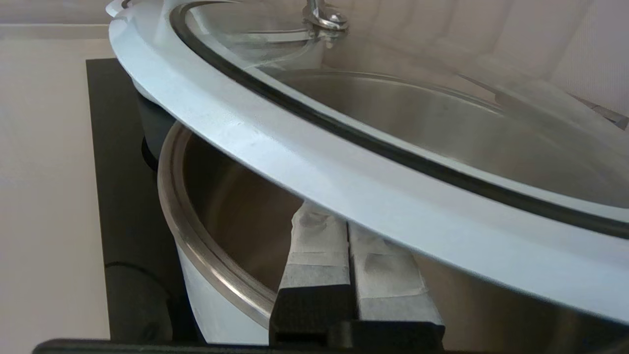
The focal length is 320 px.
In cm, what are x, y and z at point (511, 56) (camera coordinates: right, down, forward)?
(22.9, -14.3, 36.8)

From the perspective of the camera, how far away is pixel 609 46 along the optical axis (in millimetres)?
295

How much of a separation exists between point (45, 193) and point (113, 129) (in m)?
0.135

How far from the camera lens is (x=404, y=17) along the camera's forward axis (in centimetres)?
47.9

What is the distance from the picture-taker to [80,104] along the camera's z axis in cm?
45.9

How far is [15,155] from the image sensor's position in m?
0.346

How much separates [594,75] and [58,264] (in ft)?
1.651

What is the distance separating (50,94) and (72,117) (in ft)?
0.322

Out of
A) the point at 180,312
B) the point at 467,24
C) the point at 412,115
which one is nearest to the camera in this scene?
the point at 180,312

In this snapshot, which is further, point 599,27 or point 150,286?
point 599,27

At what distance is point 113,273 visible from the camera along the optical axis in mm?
237

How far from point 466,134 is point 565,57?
0.134 meters

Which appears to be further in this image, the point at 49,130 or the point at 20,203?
the point at 49,130

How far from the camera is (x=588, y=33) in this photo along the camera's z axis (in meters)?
0.306

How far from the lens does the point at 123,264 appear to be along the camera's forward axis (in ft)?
0.801

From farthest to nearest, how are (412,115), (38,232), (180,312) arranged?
(412,115) > (38,232) > (180,312)

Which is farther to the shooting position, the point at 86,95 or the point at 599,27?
the point at 86,95

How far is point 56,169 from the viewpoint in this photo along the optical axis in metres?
0.333

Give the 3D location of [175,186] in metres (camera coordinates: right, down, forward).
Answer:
(-0.072, 0.004, 0.161)

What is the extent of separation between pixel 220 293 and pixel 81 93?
1.719ft

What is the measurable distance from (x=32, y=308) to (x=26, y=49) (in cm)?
63.0

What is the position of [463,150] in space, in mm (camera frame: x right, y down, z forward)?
(150, -28, 321)

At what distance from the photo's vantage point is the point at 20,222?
27.1 cm
